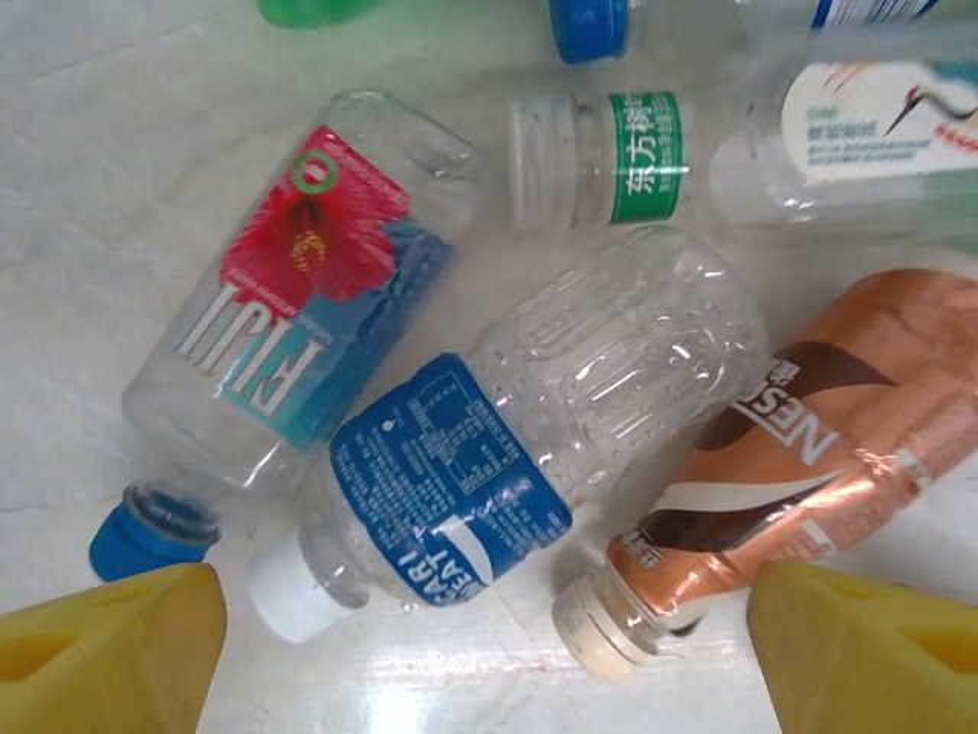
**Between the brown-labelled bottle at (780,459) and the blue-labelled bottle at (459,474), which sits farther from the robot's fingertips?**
brown-labelled bottle

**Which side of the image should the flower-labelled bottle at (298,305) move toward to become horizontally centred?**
right

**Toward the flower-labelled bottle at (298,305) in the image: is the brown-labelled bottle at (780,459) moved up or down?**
up

